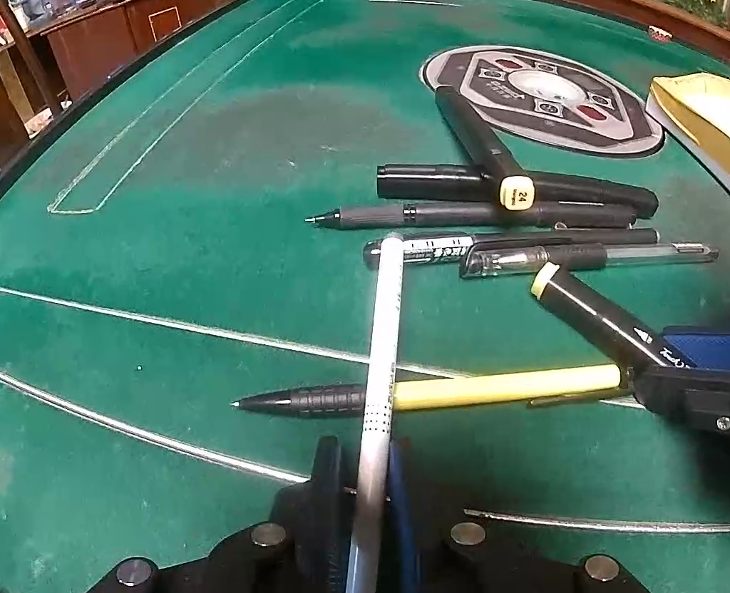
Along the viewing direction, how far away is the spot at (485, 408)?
5.2in

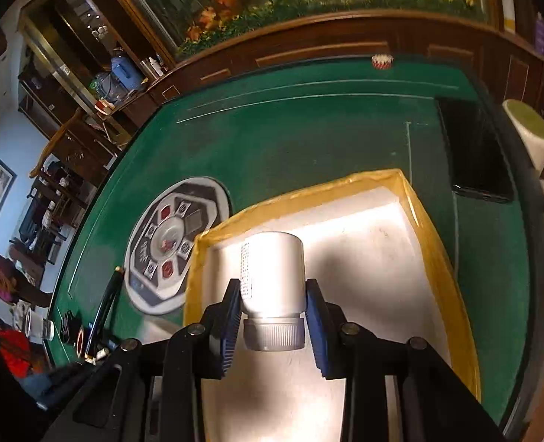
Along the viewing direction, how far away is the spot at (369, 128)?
9.2in

